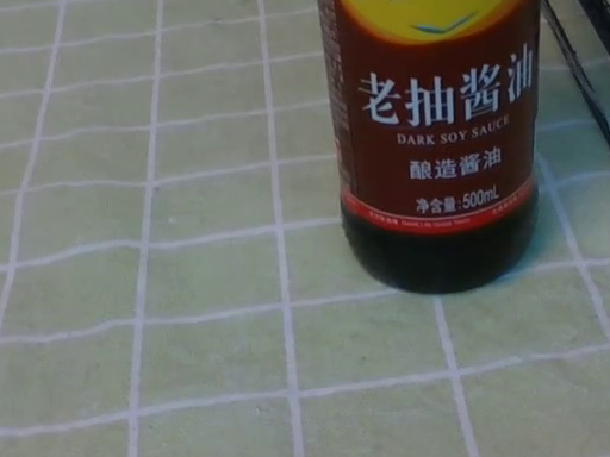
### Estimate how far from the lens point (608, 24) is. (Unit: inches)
Looks like 14.9 inches.

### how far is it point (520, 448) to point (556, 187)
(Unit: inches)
4.6 inches or so.

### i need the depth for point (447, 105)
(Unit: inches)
Somewhere near 11.6 inches.

